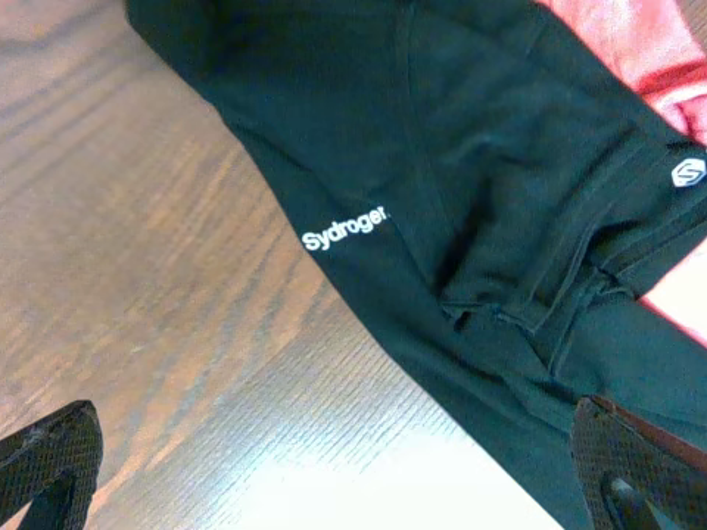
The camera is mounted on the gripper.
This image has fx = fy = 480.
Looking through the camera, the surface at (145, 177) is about 12in away.
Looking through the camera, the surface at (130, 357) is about 12in away.
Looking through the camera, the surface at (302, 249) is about 13in away.
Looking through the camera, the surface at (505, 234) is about 12in away.
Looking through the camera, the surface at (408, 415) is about 13in away.
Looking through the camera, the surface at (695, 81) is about 12in away.
